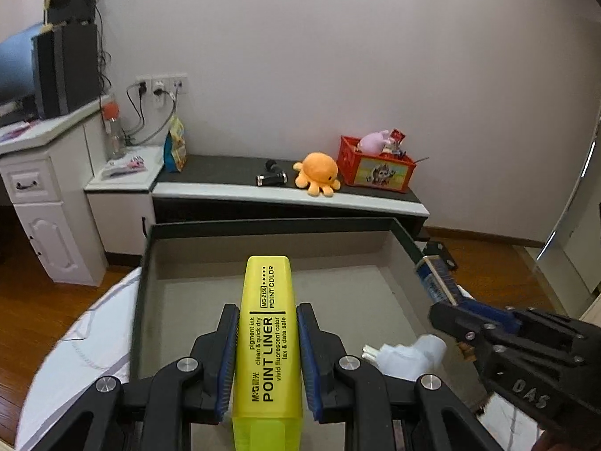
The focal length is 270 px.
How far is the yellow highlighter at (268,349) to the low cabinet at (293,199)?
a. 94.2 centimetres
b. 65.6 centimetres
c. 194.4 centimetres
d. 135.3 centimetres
a
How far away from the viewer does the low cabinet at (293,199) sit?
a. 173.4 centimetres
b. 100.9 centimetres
b
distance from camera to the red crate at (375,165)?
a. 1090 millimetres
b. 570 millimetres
a
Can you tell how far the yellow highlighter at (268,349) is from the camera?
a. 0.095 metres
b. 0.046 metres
a
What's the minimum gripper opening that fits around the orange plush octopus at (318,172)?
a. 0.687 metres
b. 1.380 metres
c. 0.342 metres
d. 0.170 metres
d
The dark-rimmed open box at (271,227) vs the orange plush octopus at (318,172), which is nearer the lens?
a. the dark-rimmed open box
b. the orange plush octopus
a
